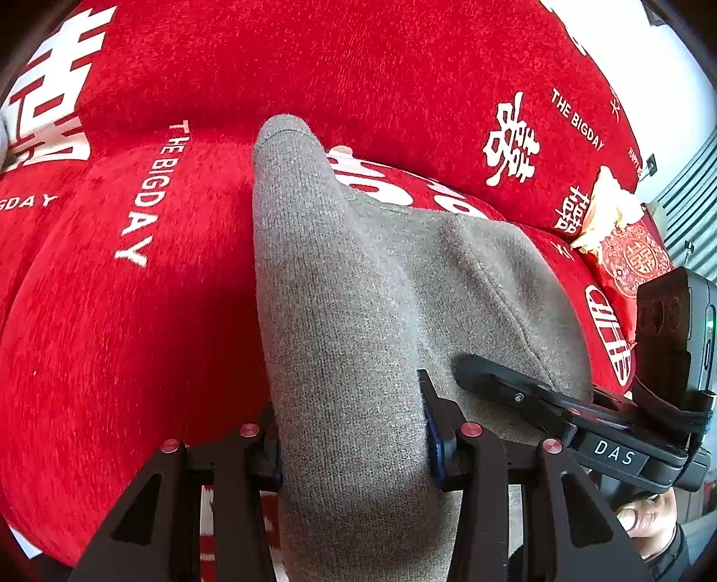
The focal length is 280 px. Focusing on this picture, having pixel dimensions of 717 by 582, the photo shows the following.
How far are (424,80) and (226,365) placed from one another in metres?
0.425

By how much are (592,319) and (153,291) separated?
725 millimetres

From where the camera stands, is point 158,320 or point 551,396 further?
point 158,320

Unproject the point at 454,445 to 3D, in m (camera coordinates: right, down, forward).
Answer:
(0.028, 0.042, 0.073)

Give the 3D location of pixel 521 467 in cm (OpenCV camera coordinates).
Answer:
(4.7, 4.7, 6.1)

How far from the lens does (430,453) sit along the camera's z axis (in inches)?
3.00

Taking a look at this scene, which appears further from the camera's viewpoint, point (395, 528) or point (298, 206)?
point (298, 206)

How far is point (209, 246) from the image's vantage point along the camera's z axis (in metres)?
0.192

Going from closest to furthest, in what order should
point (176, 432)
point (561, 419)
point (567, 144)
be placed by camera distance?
point (561, 419) < point (176, 432) < point (567, 144)

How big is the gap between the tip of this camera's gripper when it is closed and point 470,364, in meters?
0.057

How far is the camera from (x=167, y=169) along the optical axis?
233 mm

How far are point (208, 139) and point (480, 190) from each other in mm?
492

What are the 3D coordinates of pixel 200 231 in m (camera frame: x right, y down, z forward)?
(-0.135, -0.063, 0.197)

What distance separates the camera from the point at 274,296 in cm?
9.5

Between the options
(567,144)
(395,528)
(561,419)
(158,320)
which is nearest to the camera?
(395,528)

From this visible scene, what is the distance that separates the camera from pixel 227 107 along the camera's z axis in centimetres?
26.2

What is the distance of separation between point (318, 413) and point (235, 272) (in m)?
0.148

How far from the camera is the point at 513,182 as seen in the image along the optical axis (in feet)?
1.553

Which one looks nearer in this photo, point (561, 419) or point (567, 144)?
point (561, 419)

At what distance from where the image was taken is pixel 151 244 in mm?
172

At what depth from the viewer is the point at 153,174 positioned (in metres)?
0.221

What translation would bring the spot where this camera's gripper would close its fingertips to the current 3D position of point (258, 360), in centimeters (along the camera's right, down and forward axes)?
(-6.2, -0.1, 2.8)

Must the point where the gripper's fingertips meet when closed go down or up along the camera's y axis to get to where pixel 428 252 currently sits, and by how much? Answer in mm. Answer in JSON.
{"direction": "up", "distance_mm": 70}

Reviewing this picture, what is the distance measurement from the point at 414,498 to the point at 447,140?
46.4 centimetres

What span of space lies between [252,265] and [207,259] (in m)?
0.036

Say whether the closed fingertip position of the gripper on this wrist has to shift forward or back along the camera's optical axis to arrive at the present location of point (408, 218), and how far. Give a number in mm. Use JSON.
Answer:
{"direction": "forward", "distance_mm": 63}

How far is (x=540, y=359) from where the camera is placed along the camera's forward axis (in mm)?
138
